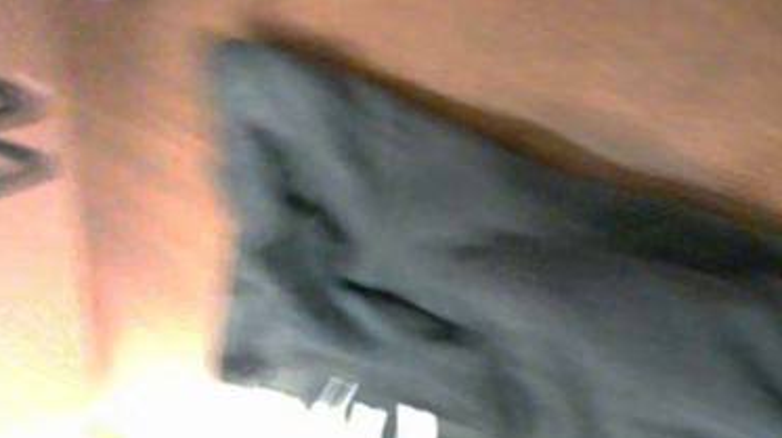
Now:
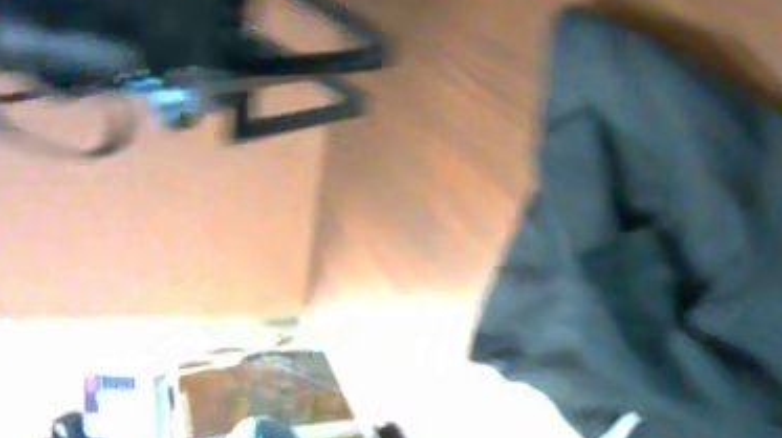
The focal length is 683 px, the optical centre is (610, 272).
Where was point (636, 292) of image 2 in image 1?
[311, 270]
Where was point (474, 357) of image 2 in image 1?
[226, 379]
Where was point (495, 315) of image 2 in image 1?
[234, 334]
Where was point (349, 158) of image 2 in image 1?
[101, 236]
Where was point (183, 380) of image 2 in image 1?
out of view
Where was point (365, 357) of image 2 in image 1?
[161, 427]
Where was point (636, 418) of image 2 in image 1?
[350, 383]
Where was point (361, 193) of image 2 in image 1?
[120, 267]
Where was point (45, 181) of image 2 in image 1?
out of view
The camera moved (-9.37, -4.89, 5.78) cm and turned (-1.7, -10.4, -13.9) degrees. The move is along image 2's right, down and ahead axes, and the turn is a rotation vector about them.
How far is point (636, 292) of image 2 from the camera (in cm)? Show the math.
In image 1: (311, 270)
Lens distortion: small
Without the rotation = (311, 270) rotated by (1.7, 10.4, 13.9) degrees = (459, 197)
Disparity in x = 459 - 636 = -177 px
Pixels from centre = 459 - 610 = -151 px
Depth = (focal length × move right - pixels from centre × move ahead) / disparity = (683 × (-9.37) - (-151) × 5.78) / (-177) = (-6399.71 - (-872.78)) / (-177) = -5526.93 / (-177) = 31.2 cm
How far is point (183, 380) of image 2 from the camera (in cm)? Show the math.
In image 1: out of view, so can't triangulate
Depth by eye ≈ 215.3 cm
